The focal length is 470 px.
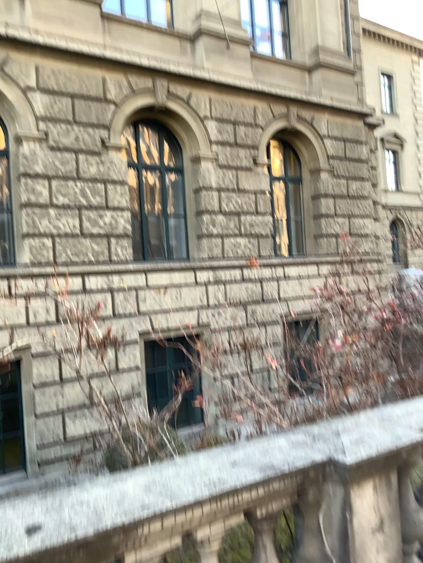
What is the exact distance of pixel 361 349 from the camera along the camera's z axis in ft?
9.53

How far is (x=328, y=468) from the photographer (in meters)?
1.78

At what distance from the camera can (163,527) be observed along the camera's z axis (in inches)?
56.3

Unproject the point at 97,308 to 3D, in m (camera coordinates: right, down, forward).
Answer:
(-0.47, 0.14, 1.93)

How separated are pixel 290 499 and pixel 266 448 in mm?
204

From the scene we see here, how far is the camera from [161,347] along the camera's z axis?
221 cm

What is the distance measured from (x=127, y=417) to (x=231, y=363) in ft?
1.89

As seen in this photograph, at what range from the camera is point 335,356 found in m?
2.84

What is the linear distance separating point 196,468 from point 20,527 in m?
0.58

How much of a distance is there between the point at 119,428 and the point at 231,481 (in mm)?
900

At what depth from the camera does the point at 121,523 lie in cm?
131

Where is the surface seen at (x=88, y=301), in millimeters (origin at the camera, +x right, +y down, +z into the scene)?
(-650, 138, 2477)

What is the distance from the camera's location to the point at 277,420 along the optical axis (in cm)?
219

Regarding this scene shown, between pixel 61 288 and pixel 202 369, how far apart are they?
2.69 feet

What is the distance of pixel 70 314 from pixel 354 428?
1.29 m

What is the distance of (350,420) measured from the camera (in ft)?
6.98

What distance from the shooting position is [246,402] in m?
2.27

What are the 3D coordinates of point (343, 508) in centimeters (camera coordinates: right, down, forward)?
(53, 93, 187)
